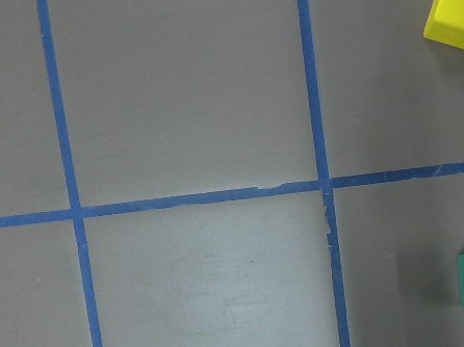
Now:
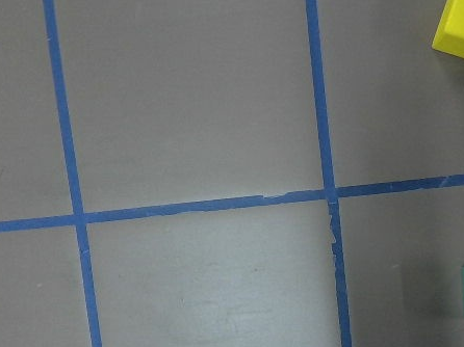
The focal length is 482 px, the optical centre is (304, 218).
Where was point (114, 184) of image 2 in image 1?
[111, 178]
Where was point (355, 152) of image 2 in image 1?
[348, 142]
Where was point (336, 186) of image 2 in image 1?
[330, 177]
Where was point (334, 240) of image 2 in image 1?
[329, 230]
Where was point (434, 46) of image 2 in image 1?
[425, 35]
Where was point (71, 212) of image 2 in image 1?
[68, 207]
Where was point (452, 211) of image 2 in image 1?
[446, 200]
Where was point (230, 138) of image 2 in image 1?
[224, 131]
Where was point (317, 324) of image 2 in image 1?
[314, 314]
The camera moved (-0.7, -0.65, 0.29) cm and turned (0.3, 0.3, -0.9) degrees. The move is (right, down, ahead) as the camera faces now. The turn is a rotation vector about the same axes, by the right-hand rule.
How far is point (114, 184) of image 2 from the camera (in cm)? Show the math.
Same point in image 1: (111, 178)
Lens distortion: small
Without the rotation = (111, 178) rotated by (-0.3, -0.3, 0.9) degrees = (109, 177)
Parallax in y = 177 - 184 = -7 px, too small to triangulate
Estimated depth ≈ 45.7 cm
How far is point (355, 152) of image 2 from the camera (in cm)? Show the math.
Same point in image 1: (348, 142)
Lens distortion: small
Without the rotation = (348, 142) rotated by (-0.3, -0.3, 0.9) degrees = (347, 145)
Parallax in x = 347 - 355 = -8 px, too small to triangulate
Estimated depth ≈ 44.5 cm
